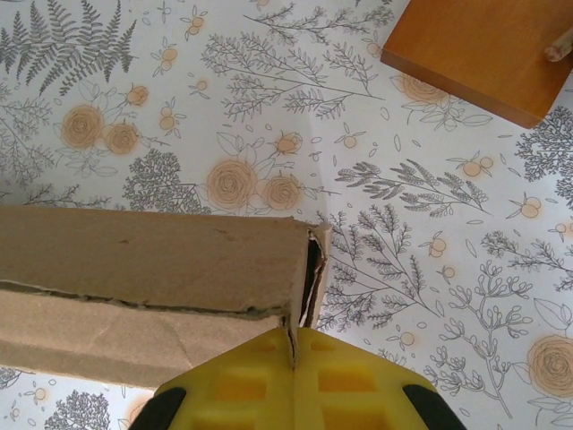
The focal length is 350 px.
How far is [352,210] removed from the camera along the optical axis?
0.260m

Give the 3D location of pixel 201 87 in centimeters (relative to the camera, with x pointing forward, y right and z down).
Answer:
(29.0, -7.3, -10.6)

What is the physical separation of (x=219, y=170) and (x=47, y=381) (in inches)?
8.67

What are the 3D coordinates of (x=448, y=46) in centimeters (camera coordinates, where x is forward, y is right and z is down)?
(24.6, 11.3, -12.0)

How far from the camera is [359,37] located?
27.5cm

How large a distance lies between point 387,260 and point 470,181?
82 mm

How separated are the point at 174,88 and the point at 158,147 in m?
0.052

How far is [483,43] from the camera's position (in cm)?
24.2

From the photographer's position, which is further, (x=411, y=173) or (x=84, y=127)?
(x=84, y=127)

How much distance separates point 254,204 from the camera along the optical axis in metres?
0.272

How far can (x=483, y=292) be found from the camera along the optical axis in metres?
0.240

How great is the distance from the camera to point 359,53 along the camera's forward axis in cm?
27.3

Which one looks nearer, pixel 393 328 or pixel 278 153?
pixel 393 328

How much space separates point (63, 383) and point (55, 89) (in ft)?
0.830

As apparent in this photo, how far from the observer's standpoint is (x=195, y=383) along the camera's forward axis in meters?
0.065

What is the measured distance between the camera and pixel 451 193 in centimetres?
25.1

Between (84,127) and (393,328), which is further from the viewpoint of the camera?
(84,127)

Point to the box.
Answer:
[152, 287]
